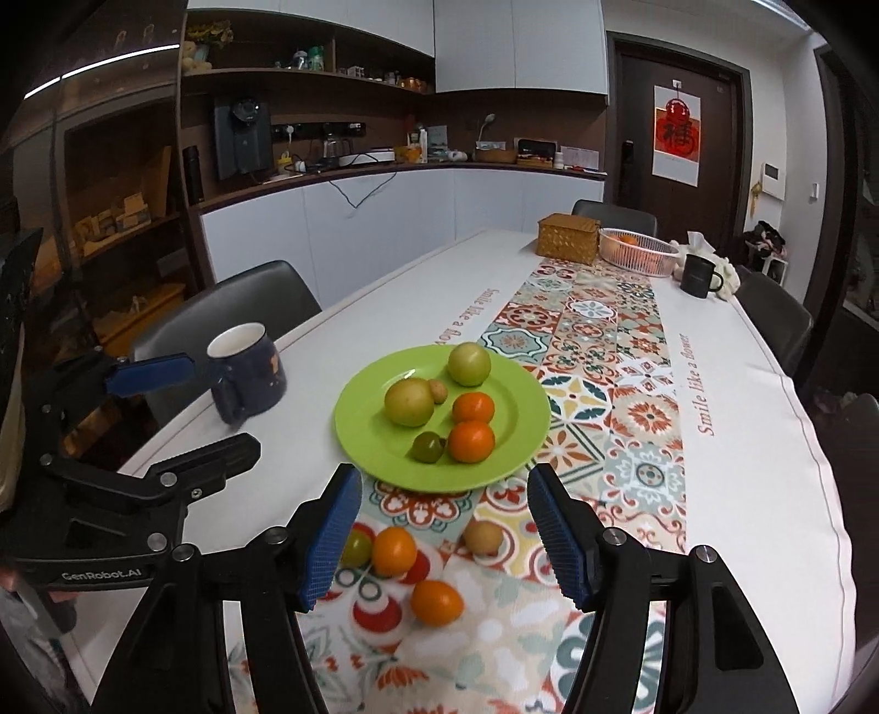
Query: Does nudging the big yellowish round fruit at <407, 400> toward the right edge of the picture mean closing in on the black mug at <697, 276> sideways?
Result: yes
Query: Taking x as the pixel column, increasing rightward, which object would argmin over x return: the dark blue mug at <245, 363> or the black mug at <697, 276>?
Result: the dark blue mug
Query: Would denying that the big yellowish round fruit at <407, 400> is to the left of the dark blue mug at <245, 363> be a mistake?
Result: no
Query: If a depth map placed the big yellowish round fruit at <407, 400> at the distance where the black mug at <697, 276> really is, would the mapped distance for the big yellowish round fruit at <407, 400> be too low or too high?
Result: too high
